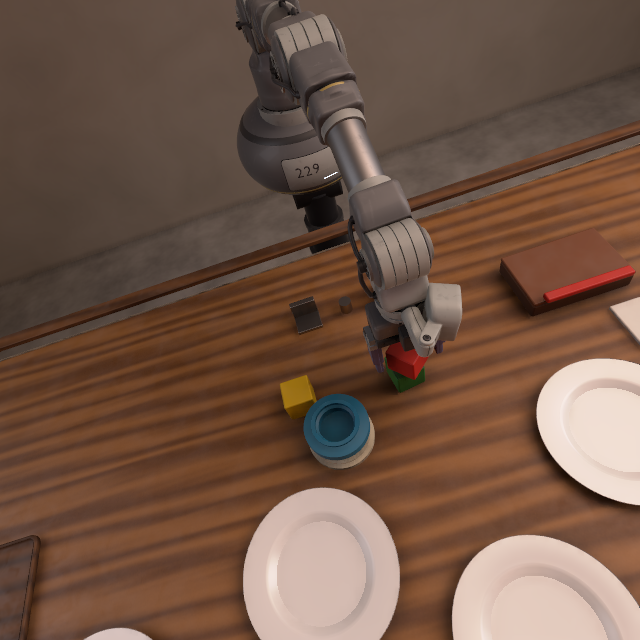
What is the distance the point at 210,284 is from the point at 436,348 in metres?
1.88

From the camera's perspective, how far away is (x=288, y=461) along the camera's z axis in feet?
2.37

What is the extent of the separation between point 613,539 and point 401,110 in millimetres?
2454

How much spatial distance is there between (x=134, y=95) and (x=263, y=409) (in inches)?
78.91

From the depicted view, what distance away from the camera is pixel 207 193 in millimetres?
2633

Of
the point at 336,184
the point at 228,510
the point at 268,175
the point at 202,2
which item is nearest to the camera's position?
the point at 228,510

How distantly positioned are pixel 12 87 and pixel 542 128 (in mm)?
2726

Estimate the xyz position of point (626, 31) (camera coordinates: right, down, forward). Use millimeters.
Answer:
(1725, -1624, 2479)

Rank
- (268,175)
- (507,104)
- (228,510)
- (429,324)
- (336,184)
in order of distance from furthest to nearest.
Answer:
(507,104) → (336,184) → (268,175) → (228,510) → (429,324)

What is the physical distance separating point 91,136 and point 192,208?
0.64 meters

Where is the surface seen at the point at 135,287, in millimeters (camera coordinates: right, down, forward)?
(-1048, -185, 2503)

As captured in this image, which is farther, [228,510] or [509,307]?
[509,307]

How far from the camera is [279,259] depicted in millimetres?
2380

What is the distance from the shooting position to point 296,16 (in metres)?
0.66

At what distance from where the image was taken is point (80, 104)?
6.928ft

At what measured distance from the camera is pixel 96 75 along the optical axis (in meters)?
2.04

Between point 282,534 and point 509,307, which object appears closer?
point 282,534

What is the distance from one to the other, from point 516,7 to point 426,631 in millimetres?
2745

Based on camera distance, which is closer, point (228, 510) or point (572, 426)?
point (572, 426)

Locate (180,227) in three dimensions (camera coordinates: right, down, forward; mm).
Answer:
(-867, -575, 2738)

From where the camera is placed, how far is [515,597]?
1.808 feet

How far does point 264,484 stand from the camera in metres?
0.71

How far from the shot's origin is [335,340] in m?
0.84
